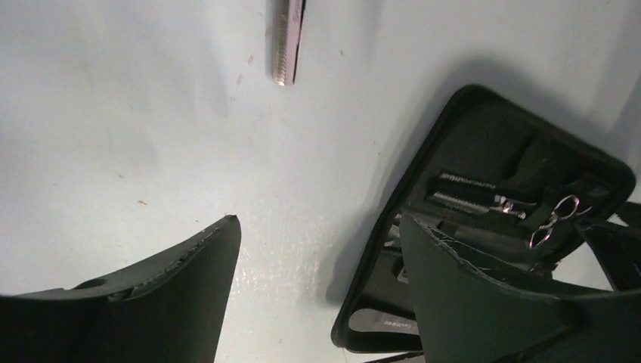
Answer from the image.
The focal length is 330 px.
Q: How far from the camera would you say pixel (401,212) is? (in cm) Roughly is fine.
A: The depth is 22 cm.
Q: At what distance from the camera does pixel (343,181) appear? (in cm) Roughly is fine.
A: That's 21 cm.
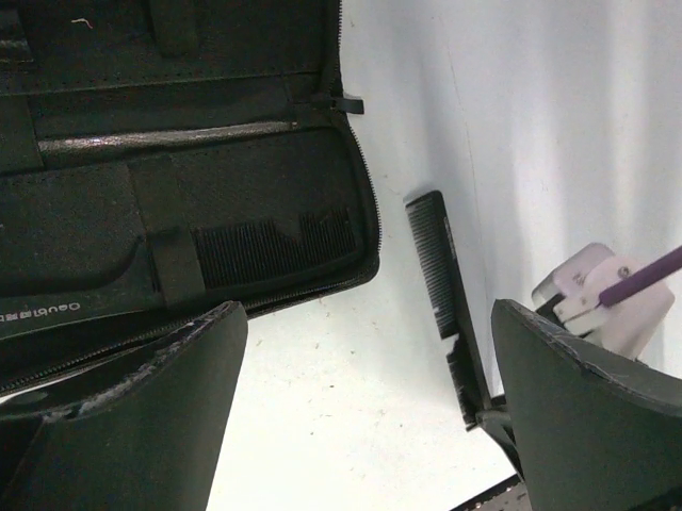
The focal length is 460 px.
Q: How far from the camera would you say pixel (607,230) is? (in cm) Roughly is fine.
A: The depth is 38 cm.
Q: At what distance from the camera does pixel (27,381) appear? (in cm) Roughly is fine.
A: That's 20 cm.
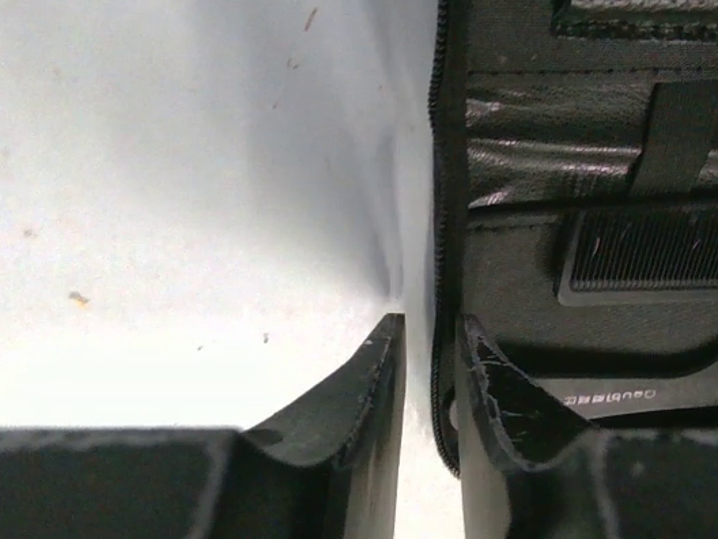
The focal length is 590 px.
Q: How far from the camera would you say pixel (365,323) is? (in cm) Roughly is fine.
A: The depth is 16 cm.
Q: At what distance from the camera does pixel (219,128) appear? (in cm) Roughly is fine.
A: That's 13 cm.
